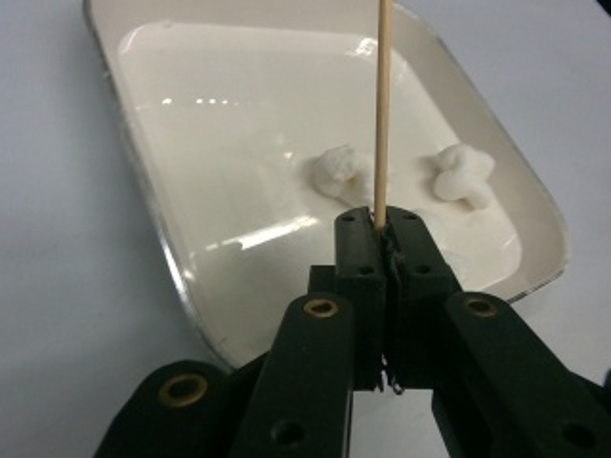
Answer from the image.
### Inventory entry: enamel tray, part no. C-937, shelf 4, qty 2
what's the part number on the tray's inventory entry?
The part number is C-937.

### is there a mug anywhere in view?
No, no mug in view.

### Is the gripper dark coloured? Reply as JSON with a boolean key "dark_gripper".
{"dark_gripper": true}

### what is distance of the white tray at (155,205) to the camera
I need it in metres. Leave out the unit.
0.102

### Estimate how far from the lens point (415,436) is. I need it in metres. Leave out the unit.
0.115

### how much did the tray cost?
I can't tell the tray's price from a photo.

